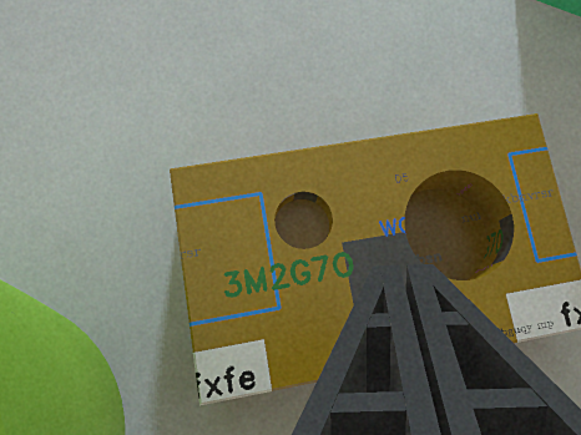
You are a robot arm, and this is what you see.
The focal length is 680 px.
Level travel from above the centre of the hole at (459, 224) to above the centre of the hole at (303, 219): 3.4 centimeters
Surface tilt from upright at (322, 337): 90°
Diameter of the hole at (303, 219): 1.2 centimeters
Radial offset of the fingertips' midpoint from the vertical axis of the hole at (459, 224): 3.1 centimeters
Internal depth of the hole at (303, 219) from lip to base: 0.8 centimeters
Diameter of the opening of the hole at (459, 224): 2.4 centimeters
